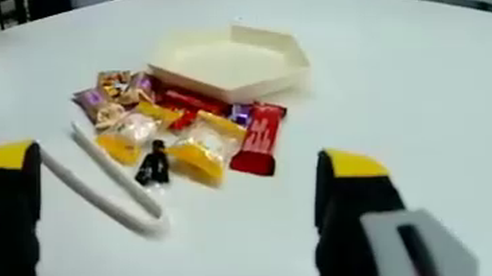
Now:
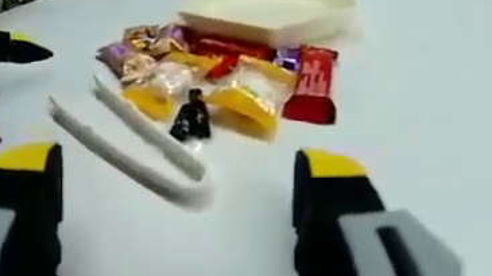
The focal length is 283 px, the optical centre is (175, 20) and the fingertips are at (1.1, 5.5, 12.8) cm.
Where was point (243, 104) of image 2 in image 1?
[197, 157]
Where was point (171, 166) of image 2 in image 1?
[135, 205]
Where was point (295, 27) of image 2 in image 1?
[249, 87]
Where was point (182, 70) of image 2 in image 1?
[148, 123]
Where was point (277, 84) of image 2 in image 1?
[227, 139]
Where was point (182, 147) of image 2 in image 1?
[145, 190]
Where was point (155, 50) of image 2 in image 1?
[126, 99]
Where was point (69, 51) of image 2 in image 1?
[45, 89]
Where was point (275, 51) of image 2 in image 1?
[231, 107]
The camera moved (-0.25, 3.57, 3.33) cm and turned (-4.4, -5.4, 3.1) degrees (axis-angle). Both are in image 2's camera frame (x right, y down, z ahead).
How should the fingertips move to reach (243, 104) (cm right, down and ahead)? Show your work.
Match in image 1: (197, 157)
Lens distortion: too large to triangulate
Depth by eye ~ 17.1 cm
Right of the camera ~ 4.3 cm
Down from the camera ~ 5.3 cm
From the fingertips = (right, down, depth) - fingertips = (4.3, 5.3, 17.1) - (1.1, 5.5, 12.8) = (3.2, -0.2, 4.3) cm
Between the fingers? no
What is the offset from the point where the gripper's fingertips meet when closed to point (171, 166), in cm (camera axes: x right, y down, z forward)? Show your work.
Match in image 1: (135, 205)
Lens distortion: too large to triangulate
Depth by eye ~ 14.7 cm
Right of the camera ~ -0.3 cm
Down from the camera ~ 8.4 cm
From the fingertips = (right, down, depth) - fingertips = (-0.3, 8.4, 14.7) - (1.1, 5.5, 12.8) = (-1.4, 2.9, 1.9) cm
Between the fingers? no
